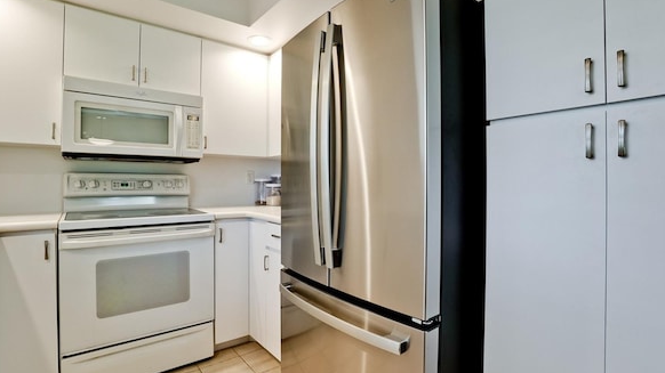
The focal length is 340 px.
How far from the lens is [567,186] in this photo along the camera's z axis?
0.92 metres

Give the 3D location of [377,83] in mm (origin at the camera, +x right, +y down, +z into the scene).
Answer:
(145, -329, 1076)

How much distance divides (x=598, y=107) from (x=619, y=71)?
94 mm

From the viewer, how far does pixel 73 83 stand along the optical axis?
191 centimetres

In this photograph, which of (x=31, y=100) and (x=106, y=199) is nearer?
(x=31, y=100)

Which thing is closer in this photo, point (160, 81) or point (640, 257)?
point (640, 257)

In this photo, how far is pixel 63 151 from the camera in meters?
1.92

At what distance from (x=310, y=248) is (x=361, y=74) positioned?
0.69m

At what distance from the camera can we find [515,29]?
3.39ft

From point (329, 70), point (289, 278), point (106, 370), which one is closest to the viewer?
point (329, 70)

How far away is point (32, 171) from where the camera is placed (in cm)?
212

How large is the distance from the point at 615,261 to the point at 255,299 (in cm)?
191

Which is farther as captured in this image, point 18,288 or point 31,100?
point 31,100

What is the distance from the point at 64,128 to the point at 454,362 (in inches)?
87.7

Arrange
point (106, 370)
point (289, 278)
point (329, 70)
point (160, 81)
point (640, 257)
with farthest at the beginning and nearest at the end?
point (160, 81) → point (106, 370) → point (289, 278) → point (329, 70) → point (640, 257)

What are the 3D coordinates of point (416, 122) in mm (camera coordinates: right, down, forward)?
(246, -188, 986)

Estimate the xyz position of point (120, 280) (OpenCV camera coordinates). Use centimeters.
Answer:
(-113, 50, 184)

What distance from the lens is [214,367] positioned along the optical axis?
2.07 meters

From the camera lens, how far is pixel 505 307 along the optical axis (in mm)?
1076

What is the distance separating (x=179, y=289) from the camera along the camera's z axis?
2.03m

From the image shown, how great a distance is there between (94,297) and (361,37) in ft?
5.94

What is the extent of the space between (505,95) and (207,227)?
1.77 m

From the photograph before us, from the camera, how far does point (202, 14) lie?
6.95ft
